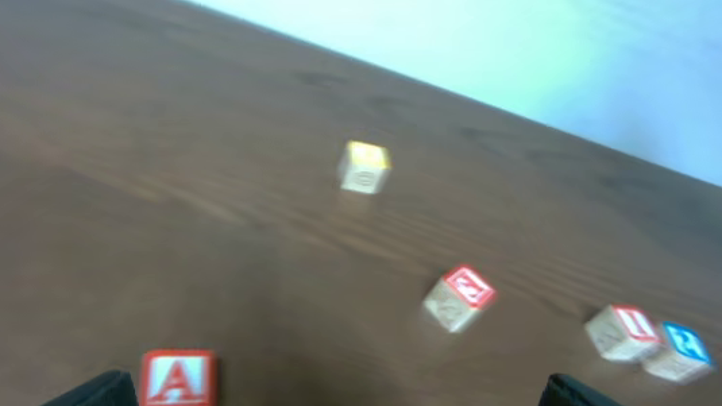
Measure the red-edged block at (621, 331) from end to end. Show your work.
Actual span ≈ 4.4 cm
Edges: (605, 307), (639, 359)
Apparent span = sqrt((639 - 605)^2 + (359 - 307)^2) = 62 px
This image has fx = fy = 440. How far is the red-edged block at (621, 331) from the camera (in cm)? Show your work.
Depth = focal length * actual span / apparent span = 440 * 4.4 / 62 = 31.2 cm
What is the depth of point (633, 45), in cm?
54.4
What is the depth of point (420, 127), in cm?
49.7
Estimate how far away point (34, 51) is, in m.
0.383
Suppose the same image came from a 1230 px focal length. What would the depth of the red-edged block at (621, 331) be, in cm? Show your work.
Depth = focal length * actual span / apparent span = 1230 * 4.4 / 62 = 87.3 cm
